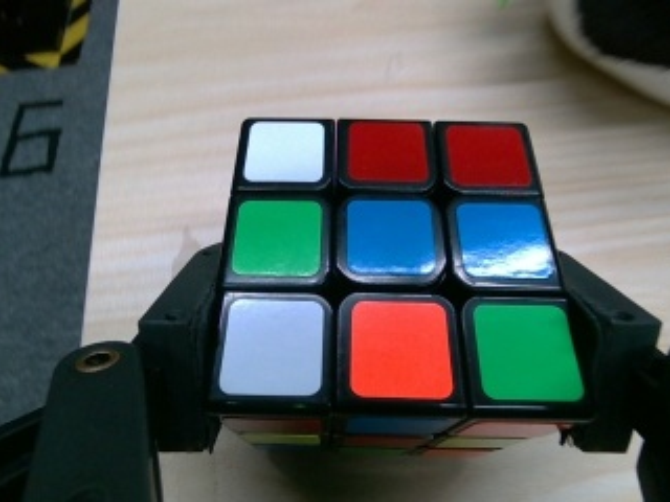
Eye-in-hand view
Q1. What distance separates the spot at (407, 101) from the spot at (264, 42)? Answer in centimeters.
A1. 6.6cm

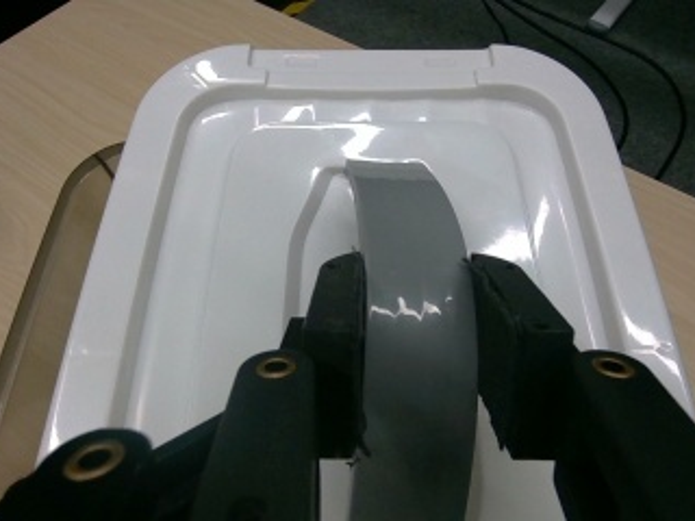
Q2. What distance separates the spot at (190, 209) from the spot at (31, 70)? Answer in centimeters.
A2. 46.0cm

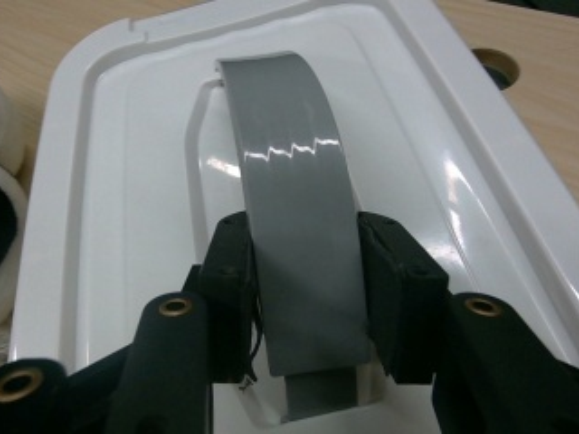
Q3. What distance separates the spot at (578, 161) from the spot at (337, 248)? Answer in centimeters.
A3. 25.9cm

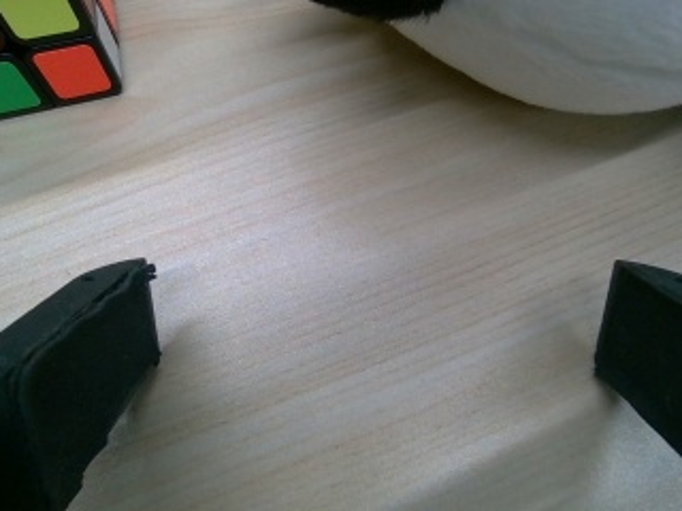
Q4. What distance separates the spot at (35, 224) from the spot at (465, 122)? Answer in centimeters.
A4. 11.2cm

